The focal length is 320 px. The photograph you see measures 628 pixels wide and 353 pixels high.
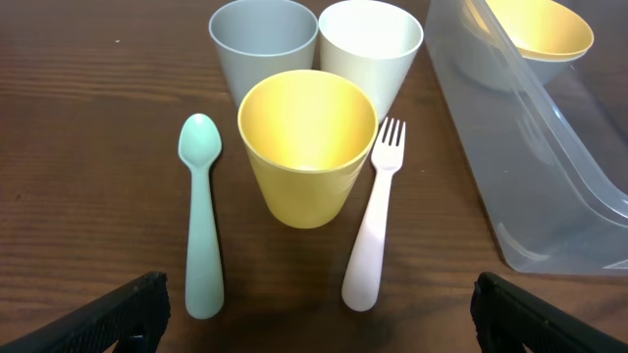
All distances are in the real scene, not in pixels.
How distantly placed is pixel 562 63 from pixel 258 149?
27.7 centimetres

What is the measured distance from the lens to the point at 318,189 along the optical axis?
16.9cm

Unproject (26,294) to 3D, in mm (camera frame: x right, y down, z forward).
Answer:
(-172, 70, 188)

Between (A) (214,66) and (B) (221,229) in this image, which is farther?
(A) (214,66)

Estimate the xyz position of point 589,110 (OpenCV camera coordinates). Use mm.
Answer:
(274, -67, 316)

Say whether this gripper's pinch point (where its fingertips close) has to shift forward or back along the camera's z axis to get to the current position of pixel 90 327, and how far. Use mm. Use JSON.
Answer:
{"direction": "back", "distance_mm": 31}

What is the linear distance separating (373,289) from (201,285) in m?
0.105

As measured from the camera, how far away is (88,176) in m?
0.239

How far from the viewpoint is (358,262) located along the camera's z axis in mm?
207

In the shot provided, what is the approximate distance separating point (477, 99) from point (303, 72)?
0.457ft

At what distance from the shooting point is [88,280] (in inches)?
7.67

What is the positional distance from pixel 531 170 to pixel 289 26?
19.4 cm

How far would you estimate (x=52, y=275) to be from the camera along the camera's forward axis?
7.71 inches

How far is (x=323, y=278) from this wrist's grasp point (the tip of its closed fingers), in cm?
11.4

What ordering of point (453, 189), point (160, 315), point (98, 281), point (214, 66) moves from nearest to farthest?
point (160, 315) → point (98, 281) → point (453, 189) → point (214, 66)

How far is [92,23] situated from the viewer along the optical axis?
35.5 centimetres

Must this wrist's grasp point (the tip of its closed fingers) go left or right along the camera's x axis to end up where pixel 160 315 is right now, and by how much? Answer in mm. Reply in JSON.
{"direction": "left", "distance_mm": 44}

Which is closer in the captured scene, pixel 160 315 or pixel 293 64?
pixel 160 315

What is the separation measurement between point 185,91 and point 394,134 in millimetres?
196

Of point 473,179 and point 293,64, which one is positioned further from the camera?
point 473,179

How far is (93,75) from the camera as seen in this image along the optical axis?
1.001 feet

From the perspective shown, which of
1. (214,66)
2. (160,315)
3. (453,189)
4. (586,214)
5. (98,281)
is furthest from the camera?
(214,66)

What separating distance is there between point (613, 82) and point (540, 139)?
0.936 feet

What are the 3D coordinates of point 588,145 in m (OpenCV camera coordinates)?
(0.248, -0.029, 0.287)

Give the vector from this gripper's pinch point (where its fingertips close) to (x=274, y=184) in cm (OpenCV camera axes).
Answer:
(-2.2, -3.0, 7.8)

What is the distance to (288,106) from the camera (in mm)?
201

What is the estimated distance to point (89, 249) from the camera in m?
0.206
